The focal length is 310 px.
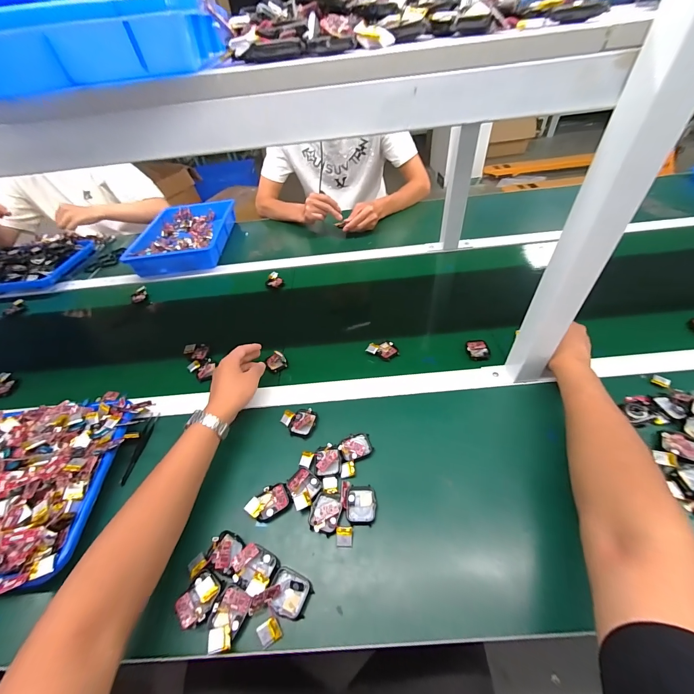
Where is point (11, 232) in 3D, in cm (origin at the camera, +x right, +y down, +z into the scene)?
(-104.8, -35.9, 96.5)

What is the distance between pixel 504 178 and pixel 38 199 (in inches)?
107.08

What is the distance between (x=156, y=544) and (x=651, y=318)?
0.875 meters

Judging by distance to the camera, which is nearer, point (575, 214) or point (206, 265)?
point (575, 214)

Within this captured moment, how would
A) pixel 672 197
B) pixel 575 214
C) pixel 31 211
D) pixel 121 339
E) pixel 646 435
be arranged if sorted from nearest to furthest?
pixel 575 214
pixel 646 435
pixel 672 197
pixel 31 211
pixel 121 339

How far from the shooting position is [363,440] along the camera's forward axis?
454mm

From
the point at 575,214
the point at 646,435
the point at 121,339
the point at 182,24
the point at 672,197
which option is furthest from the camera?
the point at 121,339

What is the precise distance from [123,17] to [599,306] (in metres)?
1.515

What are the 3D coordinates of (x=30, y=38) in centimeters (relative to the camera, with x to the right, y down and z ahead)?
(-22.4, -21.8, 21.9)

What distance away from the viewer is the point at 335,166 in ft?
3.283

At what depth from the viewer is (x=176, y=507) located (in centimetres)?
36.1

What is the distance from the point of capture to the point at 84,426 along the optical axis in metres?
0.476

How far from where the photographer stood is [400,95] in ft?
0.869

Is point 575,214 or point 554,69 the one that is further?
point 575,214

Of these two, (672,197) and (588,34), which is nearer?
(588,34)

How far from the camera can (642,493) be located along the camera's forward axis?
0.276m

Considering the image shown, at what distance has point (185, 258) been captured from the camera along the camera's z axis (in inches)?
31.37

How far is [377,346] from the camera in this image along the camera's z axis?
22.63 inches

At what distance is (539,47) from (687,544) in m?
0.416

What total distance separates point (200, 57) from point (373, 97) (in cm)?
15.3

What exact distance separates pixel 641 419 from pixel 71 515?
2.537ft

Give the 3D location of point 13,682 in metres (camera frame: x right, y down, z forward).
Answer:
(-0.250, 0.251, 0.231)

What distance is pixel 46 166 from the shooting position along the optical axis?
30.7cm
